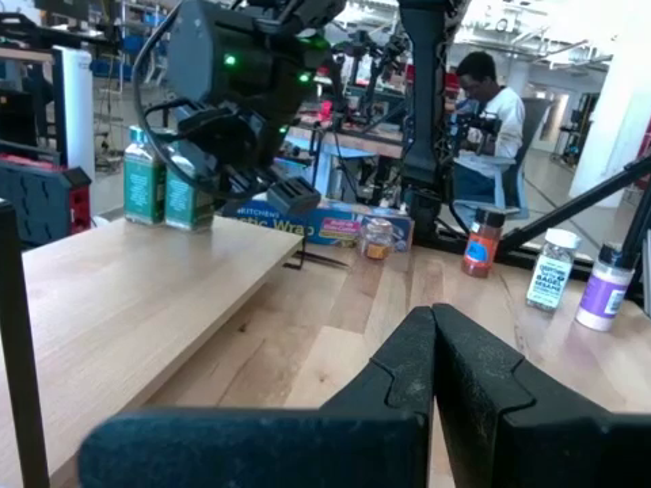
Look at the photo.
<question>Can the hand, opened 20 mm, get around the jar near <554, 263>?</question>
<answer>No</answer>
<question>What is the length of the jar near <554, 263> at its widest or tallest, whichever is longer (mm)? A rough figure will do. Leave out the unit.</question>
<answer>112</answer>
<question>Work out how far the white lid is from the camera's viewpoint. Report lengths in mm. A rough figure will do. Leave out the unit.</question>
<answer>583</answer>
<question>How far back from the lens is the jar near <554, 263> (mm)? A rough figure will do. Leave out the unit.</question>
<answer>584</answer>
